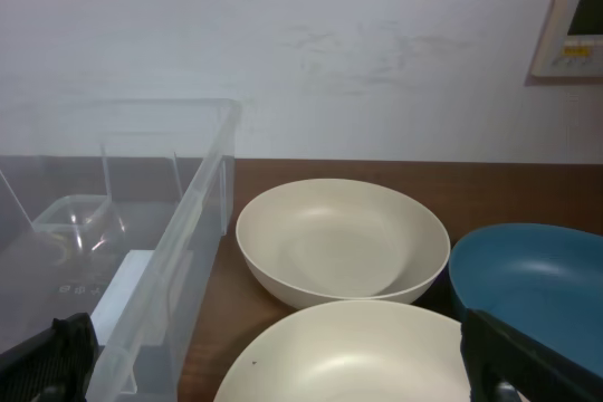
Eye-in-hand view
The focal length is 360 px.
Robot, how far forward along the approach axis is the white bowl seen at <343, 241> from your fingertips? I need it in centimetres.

28.2 centimetres

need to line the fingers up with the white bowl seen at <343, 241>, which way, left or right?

right

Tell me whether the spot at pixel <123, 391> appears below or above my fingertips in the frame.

below

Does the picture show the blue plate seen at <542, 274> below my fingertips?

no

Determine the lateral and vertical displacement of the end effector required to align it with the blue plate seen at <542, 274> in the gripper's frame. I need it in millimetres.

right 259 millimetres / down 135 millimetres

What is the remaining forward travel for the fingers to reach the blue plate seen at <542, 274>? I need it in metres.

0.212 metres

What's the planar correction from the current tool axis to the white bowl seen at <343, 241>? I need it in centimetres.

right 8.2 centimetres / down 14.2 centimetres

